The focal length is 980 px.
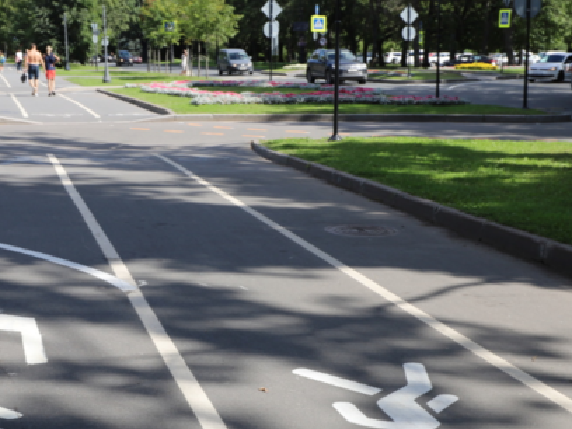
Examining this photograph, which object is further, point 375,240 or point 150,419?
point 375,240

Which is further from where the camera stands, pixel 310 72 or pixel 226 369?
pixel 310 72

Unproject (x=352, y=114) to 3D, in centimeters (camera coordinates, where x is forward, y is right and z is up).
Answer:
(2659, 179, 269)

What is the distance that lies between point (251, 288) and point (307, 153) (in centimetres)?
903

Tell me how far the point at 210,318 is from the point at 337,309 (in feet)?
3.14

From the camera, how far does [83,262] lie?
27.5ft

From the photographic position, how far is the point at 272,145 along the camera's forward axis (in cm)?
1810

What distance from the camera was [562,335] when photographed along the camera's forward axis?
6.55m

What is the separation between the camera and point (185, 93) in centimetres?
3563

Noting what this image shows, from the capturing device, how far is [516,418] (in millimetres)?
4992

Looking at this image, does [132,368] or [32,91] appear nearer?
[132,368]

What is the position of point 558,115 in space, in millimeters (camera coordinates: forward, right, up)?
(25962, 7122, 2570)

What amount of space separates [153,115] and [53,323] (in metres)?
21.9

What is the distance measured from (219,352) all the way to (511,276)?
3.28 m

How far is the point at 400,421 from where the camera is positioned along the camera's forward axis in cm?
491

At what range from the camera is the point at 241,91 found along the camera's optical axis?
34284mm

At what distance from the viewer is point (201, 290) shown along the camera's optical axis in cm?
750

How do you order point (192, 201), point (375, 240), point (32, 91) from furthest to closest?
1. point (32, 91)
2. point (192, 201)
3. point (375, 240)

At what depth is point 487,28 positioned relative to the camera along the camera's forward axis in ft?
258

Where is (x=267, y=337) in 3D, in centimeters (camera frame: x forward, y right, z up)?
(635, -12, -80)

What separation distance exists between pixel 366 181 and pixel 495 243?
3681 mm

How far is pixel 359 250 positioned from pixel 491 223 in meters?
1.45

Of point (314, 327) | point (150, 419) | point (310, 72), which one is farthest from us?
point (310, 72)
